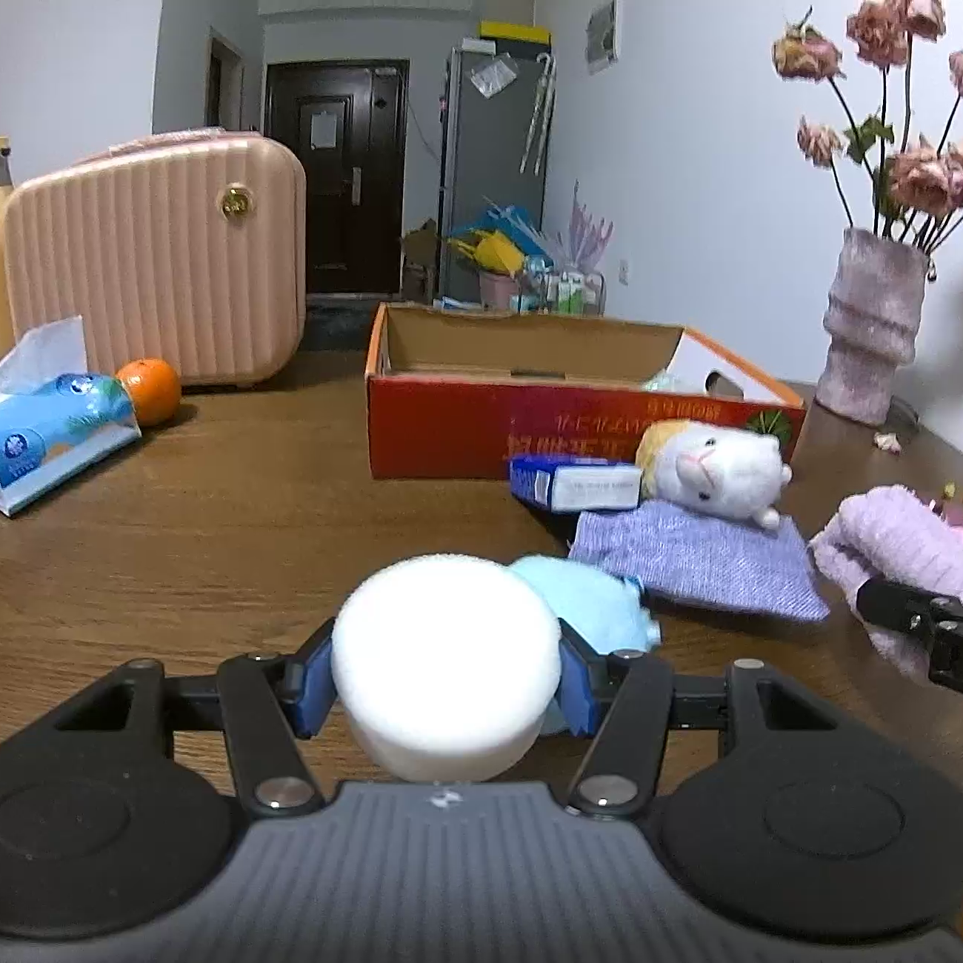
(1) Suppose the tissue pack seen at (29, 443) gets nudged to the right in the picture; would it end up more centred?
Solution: yes
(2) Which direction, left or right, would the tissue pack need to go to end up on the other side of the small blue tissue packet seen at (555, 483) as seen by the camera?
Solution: right
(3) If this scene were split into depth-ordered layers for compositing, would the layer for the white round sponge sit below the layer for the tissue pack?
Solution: no
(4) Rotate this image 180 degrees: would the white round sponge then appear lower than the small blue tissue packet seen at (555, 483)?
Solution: no
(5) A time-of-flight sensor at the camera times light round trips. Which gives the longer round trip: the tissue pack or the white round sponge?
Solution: the tissue pack
